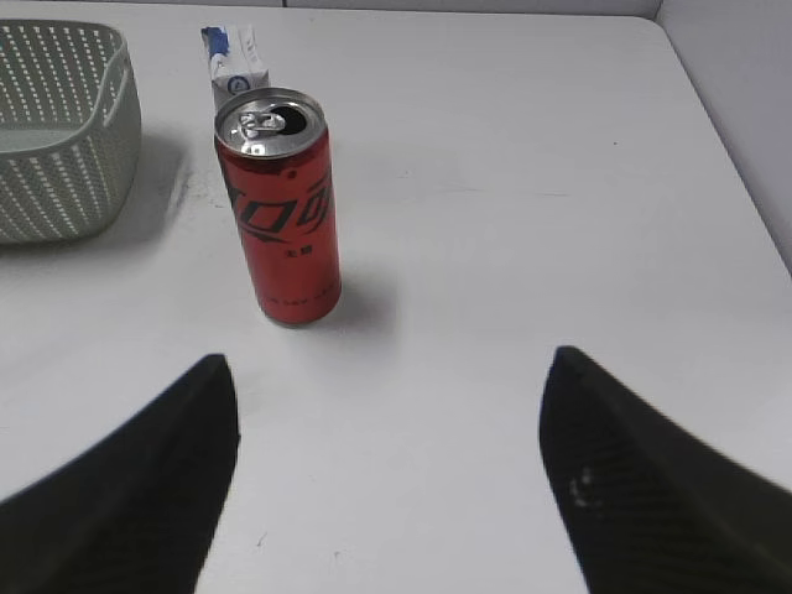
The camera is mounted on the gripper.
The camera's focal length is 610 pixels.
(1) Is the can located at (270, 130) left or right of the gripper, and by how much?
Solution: 5.4 cm left
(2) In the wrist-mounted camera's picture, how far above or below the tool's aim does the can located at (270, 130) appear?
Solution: 1.6 cm up
